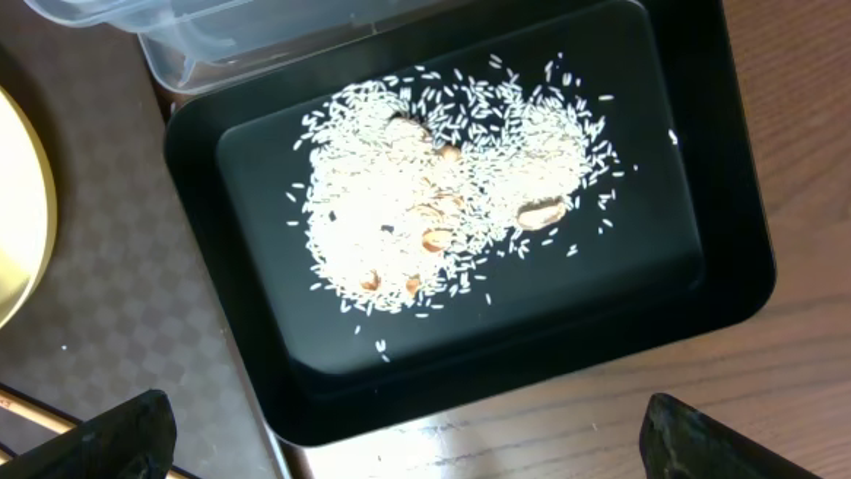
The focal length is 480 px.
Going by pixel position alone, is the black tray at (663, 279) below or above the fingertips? In the picture, the black tray at (663, 279) is above the fingertips.
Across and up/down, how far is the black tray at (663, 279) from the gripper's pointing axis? The alignment correction needed for the black tray at (663, 279) in the gripper's frame is 15.1cm to the right and 5.3cm down.
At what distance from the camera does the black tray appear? The distance from the camera to the black tray comes out to 27.4cm.
